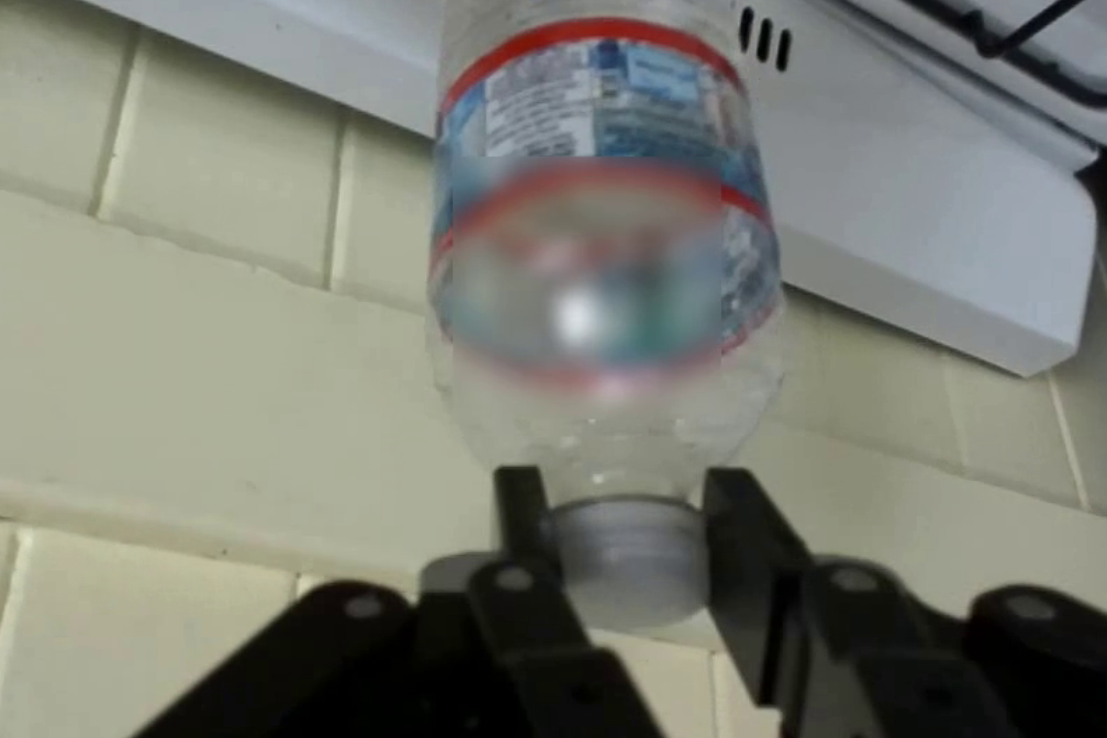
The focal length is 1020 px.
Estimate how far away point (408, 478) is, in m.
0.341
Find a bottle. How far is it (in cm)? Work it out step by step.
Position in the image: (608, 304)
Edges: (429, 275), (777, 275)
Size in the image = 777 - 429 = 348 px
Physical size ≈ 6.5 cm
Depth = focal length · physical size / size in the image = 1020 · 6.5 / 348 = 19.1 cm
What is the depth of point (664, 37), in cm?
19.8
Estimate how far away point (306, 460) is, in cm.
32.7
